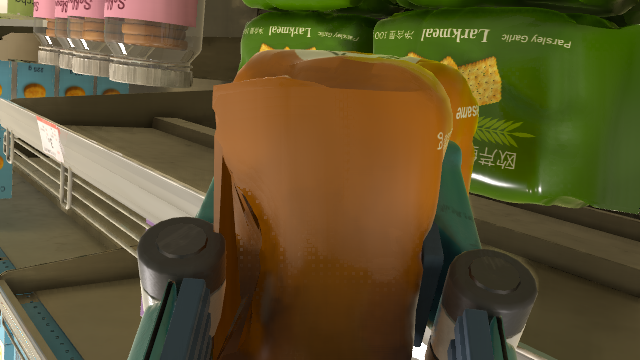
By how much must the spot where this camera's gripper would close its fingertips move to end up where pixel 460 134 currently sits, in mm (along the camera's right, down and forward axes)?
(33, -18, 24)

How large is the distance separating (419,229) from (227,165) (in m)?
0.03

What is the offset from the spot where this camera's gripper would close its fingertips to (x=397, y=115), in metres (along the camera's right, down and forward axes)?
(0.008, -0.016, -0.042)

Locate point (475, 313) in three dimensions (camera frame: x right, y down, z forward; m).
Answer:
(0.025, 0.021, 0.095)

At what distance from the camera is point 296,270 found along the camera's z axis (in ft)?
0.33

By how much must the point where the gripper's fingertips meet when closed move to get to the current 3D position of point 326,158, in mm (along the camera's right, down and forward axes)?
(-3, -9, -41)

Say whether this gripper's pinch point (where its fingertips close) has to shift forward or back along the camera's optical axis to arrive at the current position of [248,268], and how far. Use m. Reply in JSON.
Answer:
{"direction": "back", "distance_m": 0.030}

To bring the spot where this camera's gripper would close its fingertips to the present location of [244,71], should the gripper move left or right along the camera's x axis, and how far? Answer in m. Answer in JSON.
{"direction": "left", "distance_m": 0.018}

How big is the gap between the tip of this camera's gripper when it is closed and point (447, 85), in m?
0.04

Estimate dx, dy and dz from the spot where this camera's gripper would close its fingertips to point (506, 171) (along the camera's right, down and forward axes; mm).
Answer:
(58, -8, 65)

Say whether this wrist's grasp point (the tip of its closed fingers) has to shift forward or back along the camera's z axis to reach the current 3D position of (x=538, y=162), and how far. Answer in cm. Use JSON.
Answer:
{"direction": "forward", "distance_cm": 5.6}

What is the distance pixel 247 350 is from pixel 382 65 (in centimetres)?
5.6

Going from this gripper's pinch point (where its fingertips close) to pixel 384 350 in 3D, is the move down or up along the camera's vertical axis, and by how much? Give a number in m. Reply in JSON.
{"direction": "down", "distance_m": 0.024}

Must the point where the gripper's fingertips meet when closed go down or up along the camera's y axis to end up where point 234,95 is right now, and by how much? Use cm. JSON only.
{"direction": "up", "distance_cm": 1.9}

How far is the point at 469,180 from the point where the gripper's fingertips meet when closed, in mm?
55

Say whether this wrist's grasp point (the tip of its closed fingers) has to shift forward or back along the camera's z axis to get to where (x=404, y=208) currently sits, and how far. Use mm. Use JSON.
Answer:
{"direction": "back", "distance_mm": 39}

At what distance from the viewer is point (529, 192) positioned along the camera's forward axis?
19.6 cm

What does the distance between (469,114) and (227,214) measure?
85 mm

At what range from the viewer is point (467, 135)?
0.540 feet

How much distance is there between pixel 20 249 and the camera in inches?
39.86
